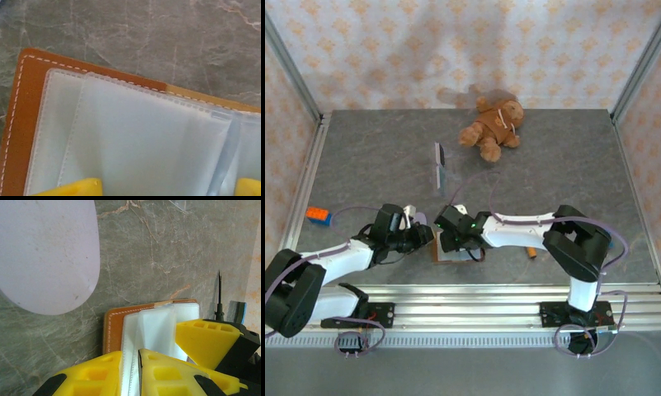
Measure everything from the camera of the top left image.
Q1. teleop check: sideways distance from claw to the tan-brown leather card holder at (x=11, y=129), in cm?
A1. left: 7 centimeters

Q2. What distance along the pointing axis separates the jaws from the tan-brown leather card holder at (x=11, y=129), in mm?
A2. around 26 millimeters

